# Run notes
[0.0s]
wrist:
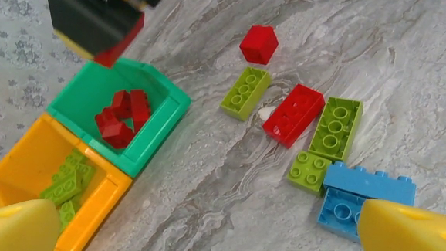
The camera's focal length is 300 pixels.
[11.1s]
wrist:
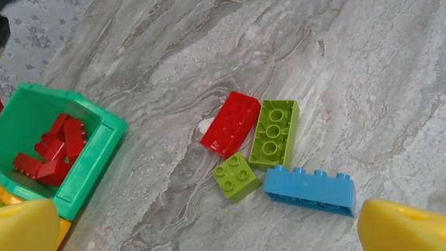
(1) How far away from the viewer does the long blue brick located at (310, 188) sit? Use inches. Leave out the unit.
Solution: 8.7
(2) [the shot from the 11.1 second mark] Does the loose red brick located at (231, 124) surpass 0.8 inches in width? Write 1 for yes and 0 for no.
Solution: 1
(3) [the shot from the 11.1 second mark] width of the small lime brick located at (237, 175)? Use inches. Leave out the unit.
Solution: 1.2
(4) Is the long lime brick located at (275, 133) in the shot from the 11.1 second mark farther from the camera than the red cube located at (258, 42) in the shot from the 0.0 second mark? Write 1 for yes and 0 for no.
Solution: 0
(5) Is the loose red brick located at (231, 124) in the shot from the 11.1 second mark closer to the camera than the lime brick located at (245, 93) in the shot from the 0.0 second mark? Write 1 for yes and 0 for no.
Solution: 1
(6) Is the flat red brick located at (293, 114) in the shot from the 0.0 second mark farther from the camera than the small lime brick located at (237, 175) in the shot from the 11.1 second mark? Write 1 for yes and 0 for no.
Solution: 1
